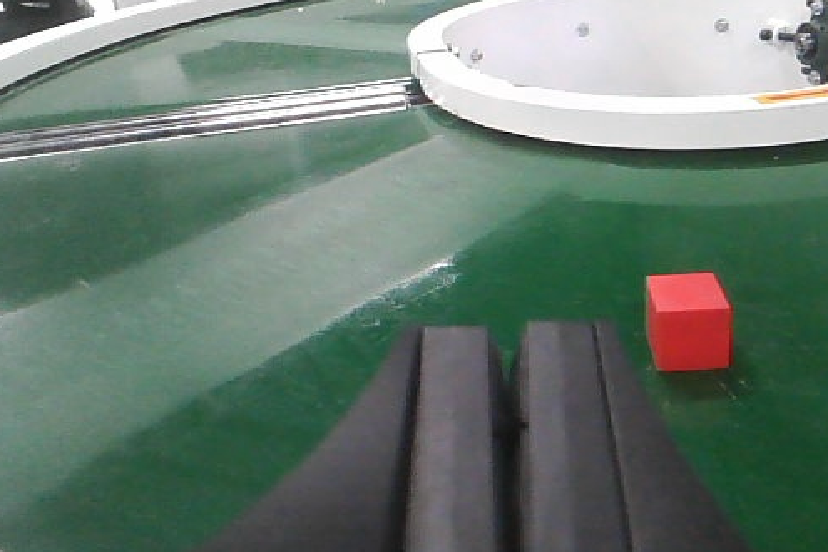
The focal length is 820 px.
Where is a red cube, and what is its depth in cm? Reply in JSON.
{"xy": [688, 318], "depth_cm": 39.4}
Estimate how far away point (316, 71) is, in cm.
102.3
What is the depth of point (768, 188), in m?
0.604
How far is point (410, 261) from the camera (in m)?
0.531
